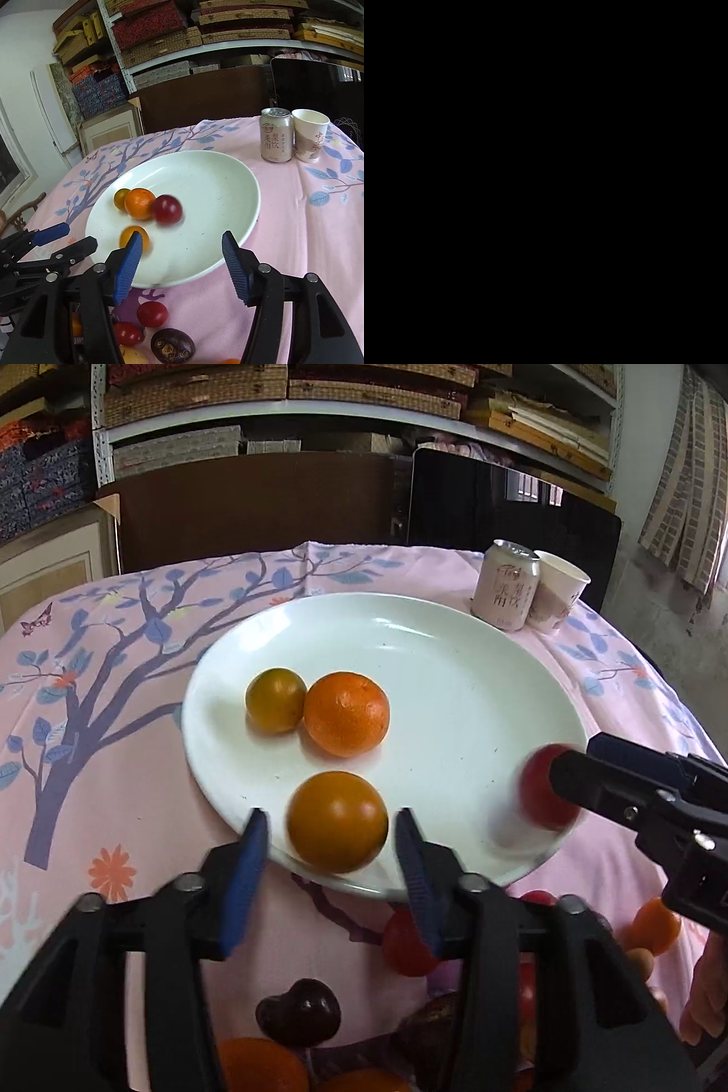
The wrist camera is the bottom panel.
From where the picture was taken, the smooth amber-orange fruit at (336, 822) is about 0.105 m away.
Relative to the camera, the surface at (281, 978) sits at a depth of 0.116 m.
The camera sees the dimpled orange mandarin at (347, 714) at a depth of 0.171 m.
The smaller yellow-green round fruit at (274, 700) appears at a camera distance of 0.181 m.
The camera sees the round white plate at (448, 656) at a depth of 0.282 m.
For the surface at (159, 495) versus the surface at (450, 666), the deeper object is the surface at (159, 495).
